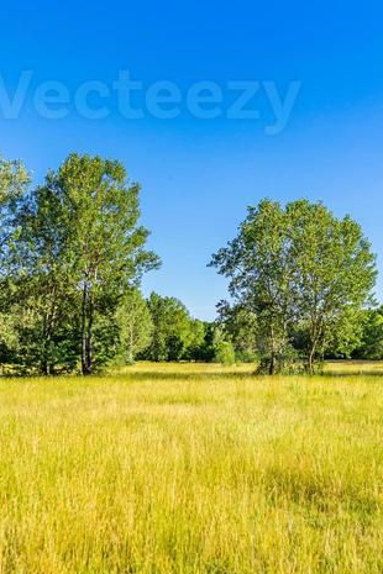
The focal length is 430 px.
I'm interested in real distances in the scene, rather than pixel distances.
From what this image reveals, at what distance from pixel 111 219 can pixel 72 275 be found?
4.50 metres

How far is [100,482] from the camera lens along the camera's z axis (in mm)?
4417

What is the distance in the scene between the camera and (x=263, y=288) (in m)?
33.2

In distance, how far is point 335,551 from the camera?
125 inches

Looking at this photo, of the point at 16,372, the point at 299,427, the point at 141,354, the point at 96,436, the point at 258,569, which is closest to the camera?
the point at 258,569

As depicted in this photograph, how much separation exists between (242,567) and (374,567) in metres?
0.97

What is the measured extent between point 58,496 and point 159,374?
28.2m

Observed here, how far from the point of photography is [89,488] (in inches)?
162

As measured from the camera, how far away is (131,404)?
12.5m

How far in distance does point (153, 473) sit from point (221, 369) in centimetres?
4047

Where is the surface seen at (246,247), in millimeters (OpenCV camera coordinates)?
(3734, -2205, 33768)

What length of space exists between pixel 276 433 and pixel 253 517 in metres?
4.23

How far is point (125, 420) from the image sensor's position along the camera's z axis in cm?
929

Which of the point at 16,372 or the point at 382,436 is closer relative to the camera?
the point at 382,436

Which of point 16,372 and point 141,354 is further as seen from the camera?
point 141,354

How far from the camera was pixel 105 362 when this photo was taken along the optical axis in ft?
107

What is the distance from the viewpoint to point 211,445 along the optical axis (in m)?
6.71

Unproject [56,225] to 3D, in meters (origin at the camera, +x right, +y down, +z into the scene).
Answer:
(-8.99, -3.57, 29.48)

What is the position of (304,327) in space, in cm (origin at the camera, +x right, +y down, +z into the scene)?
(863, 370, 3514)

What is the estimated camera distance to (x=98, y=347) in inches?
1262

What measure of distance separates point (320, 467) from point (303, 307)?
1142 inches

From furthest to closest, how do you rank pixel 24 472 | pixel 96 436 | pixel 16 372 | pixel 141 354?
pixel 141 354, pixel 16 372, pixel 96 436, pixel 24 472

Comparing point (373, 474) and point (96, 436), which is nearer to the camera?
point (373, 474)
